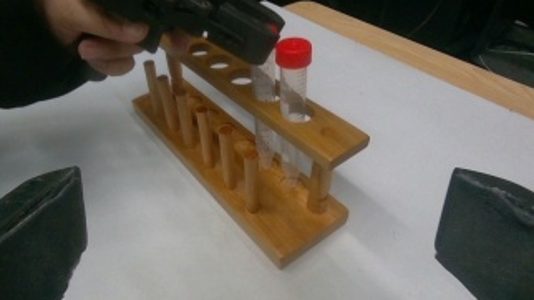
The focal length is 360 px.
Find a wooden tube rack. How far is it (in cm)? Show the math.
Pixel: (289, 214)
Edge pixels: (187, 53), (342, 223)
Size in pixels = sqrt((342 - 187)^2 + (223 - 53)^2) = 230 px
Real size: about 18.5 cm
Depth = focal length * real size / size in pixels = 360 * 18.5 / 230 = 29.0 cm
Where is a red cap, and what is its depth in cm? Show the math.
Pixel: (292, 48)
Edge pixels: (276, 53), (310, 53)
Size in pixels = 310 - 276 = 34 px
Real size: about 2.0 cm
Depth = focal length * real size / size in pixels = 360 * 2.0 / 34 = 21.2 cm
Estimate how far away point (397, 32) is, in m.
1.446
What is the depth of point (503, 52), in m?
1.644
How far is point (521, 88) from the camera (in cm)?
42.3
